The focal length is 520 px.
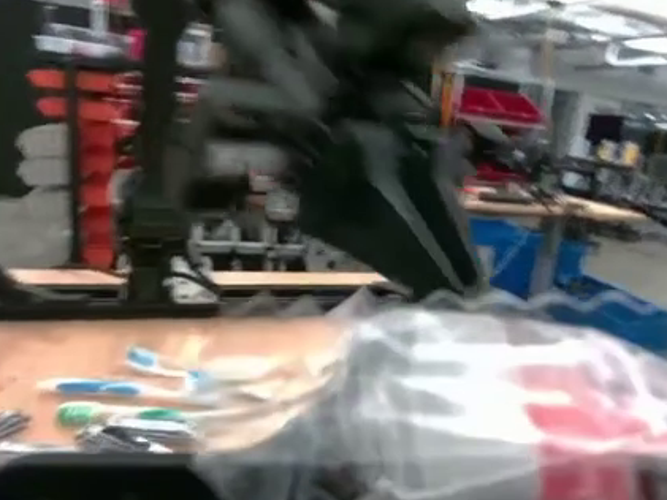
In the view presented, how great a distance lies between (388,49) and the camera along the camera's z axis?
0.740ft

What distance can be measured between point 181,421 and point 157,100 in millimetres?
328

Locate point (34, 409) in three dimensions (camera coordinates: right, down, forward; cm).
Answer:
(-25.5, 13.6, 44.3)

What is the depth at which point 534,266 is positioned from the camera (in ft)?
11.101

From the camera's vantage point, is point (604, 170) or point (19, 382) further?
point (604, 170)

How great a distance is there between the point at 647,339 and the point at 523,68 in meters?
3.298

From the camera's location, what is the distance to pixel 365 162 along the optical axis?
0.205m

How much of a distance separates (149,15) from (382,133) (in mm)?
396

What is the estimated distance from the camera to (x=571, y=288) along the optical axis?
339.1 cm

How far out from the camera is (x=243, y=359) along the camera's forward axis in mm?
564

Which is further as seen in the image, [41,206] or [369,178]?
[41,206]

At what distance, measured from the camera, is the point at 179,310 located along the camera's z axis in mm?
660

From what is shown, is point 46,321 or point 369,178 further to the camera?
point 46,321

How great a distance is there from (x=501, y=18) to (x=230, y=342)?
535.3cm

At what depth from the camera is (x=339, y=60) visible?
238 mm

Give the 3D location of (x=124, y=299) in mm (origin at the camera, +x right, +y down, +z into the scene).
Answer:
(-259, 62, 646)

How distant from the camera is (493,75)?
516.9cm
